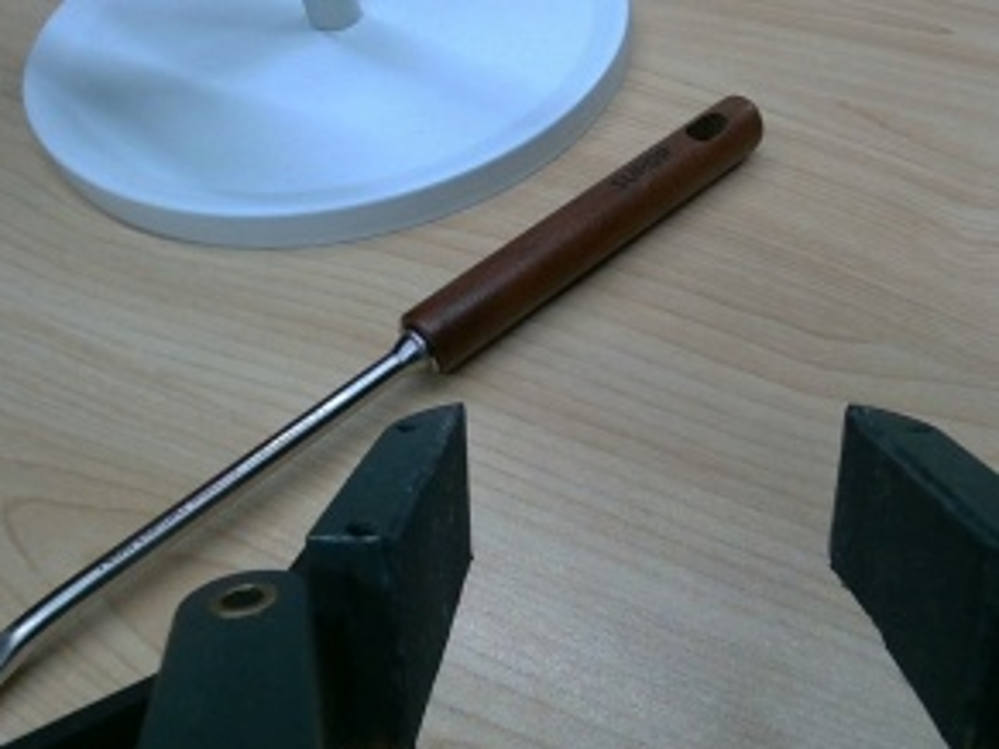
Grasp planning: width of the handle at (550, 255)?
Roughly 0.017 metres
